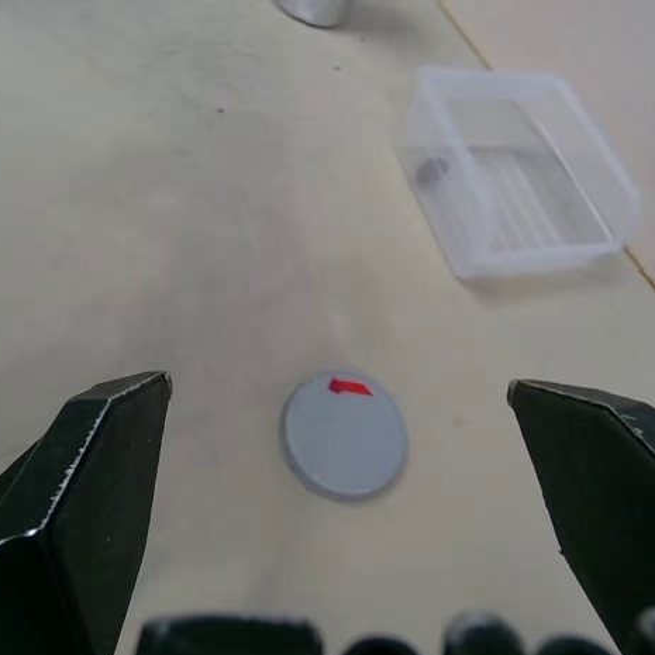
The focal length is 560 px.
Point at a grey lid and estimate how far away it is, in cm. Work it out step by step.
Pixel: (344, 428)
Endpoints: (309, 382), (378, 490)
Span in pixels = √((378 - 309)² + (490 - 382)²) = 128 px
True span ≈ 4.7 cm
Distance = focal length × true span / span in pixels = 560 × 4.7 / 128 = 20.6 cm
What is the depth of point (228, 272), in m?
0.231
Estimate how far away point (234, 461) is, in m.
0.193
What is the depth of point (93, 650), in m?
0.065
